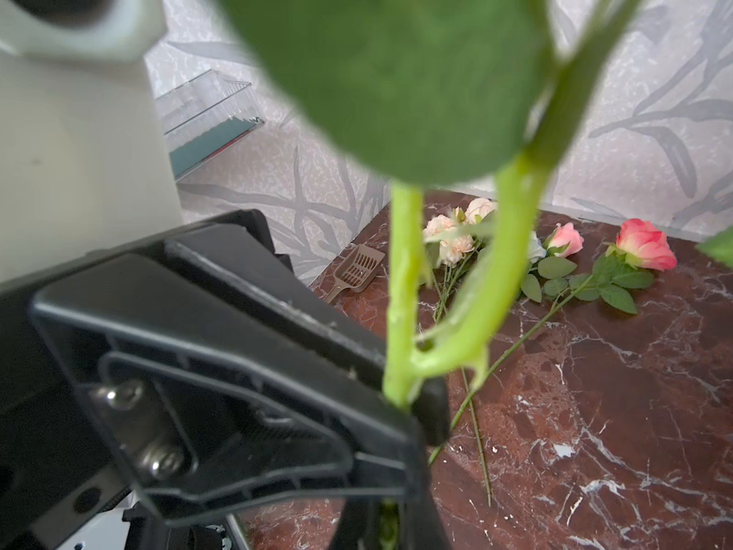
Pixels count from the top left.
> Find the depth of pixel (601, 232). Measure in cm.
Approximately 51.5 centimeters
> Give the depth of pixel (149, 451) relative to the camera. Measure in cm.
Approximately 7.7 centimeters
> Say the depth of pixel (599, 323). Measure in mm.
Approximately 425 millimeters
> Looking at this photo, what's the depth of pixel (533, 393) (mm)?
Approximately 404 millimeters
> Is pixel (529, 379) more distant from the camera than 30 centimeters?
Yes
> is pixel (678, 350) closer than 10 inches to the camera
No
